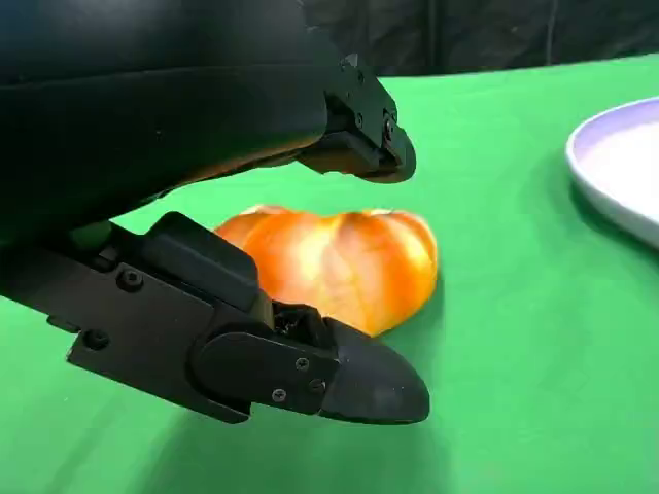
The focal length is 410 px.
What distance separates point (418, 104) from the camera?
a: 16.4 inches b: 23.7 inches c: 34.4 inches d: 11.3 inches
a
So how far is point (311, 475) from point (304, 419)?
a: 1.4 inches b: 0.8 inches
b
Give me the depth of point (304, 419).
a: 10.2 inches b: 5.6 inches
b
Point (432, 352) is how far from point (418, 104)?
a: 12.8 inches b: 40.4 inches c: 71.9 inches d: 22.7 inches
a
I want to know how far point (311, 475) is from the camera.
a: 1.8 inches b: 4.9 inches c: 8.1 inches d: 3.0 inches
b
